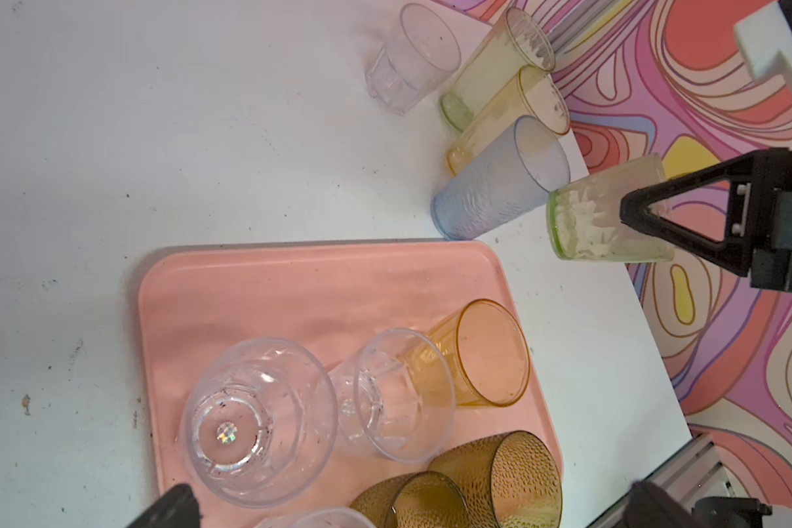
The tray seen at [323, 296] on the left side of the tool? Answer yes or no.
Yes

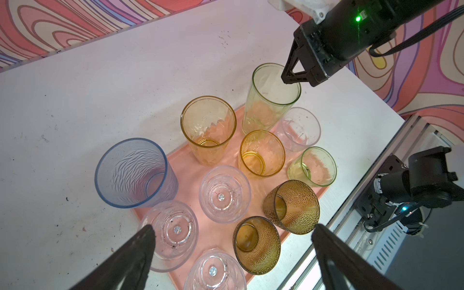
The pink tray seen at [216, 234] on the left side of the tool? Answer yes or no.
Yes

